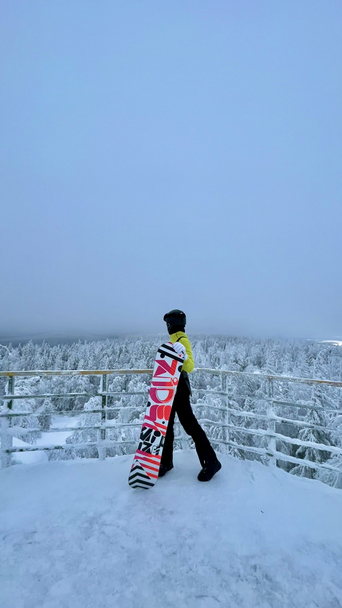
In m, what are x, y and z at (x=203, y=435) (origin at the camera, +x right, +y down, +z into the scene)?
(0.47, 1.87, 3.91)

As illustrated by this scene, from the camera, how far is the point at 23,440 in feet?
75.6

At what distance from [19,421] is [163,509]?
15.9 metres

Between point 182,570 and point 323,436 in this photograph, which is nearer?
point 182,570

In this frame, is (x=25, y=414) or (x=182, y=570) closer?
(x=182, y=570)

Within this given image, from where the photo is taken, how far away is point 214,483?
379cm

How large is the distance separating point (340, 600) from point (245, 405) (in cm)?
2351

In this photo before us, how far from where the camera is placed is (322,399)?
2098cm

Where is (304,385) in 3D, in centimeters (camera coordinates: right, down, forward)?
(1339, 818, 2756)

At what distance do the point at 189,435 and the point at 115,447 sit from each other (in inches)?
872

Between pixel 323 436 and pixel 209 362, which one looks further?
pixel 209 362

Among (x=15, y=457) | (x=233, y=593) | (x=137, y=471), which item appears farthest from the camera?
(x=15, y=457)

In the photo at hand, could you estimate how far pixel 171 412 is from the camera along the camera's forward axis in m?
3.98

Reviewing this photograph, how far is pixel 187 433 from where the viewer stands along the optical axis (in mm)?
4223

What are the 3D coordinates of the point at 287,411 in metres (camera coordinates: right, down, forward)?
(11.25, 10.45, 26.67)

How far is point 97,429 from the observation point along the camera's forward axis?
4402 mm

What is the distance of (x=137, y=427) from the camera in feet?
80.4

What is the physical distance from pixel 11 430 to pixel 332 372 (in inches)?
1447

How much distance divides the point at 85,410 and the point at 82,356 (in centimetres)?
6882

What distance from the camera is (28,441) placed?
72.2 ft

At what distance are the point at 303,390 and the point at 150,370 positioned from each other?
25.5 metres

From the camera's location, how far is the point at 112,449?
77.4ft

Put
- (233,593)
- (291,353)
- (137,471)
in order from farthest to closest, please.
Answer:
(291,353), (137,471), (233,593)
